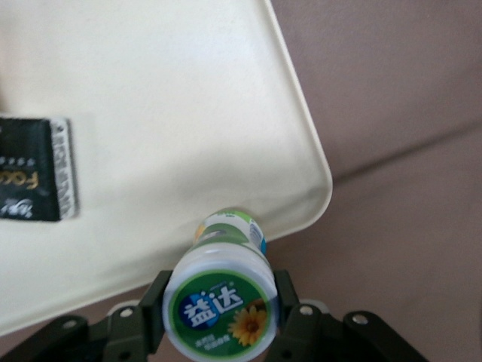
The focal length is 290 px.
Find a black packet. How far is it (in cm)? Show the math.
Position in the image: (30, 168)
Endpoints: (39, 118), (39, 221)
Size in the image = 221 - 118 = 103 px
True size ~ 7.1 cm
Distance = focal length * true size / size in the image = 290 * 7.1 / 103 = 20.0 cm
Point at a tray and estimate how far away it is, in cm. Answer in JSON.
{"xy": [226, 113], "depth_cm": 20.8}
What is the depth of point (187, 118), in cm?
21.0
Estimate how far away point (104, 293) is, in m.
0.244
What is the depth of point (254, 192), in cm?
22.1
